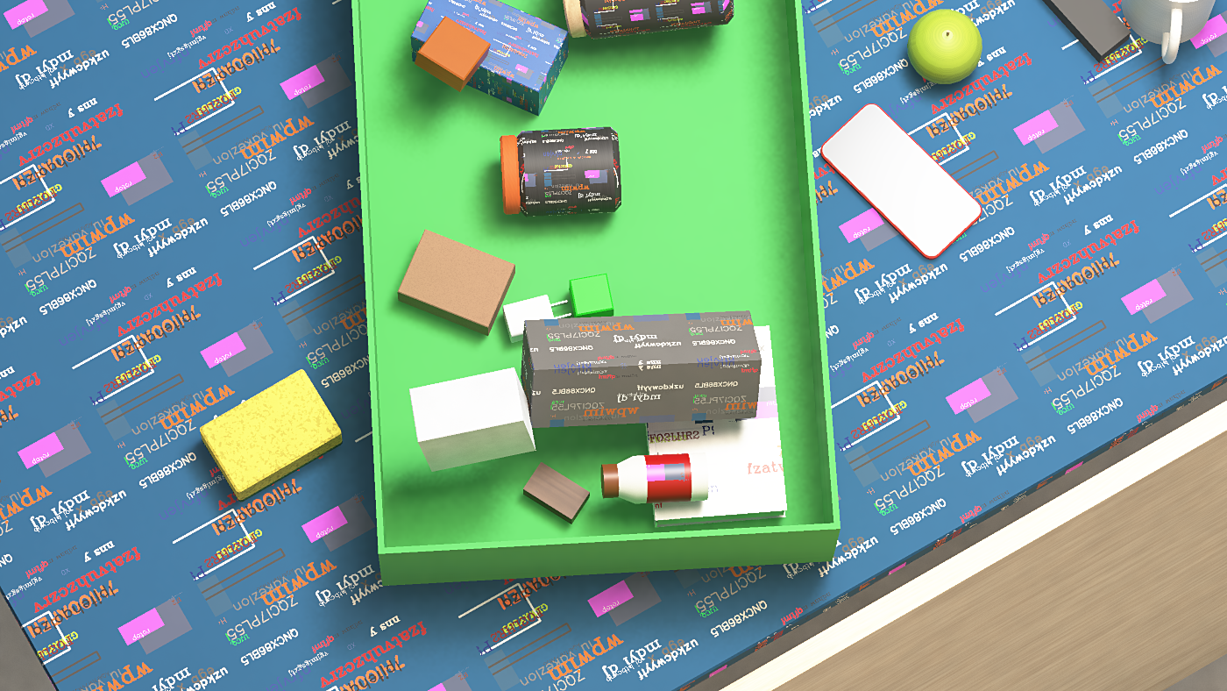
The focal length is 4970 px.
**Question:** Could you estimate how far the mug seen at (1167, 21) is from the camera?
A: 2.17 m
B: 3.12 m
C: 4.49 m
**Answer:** C

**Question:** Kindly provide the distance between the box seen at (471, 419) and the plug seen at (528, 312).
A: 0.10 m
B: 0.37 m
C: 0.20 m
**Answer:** C

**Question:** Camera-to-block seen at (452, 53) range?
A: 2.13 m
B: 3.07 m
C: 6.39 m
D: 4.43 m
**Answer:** D

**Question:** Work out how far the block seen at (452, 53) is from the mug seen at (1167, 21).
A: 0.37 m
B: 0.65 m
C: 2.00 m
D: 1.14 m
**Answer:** B

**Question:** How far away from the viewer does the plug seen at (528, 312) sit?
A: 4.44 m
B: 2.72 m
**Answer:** A

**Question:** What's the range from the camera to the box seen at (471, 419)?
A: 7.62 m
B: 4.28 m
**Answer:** B

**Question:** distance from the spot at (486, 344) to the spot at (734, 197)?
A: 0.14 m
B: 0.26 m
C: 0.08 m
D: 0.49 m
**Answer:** B

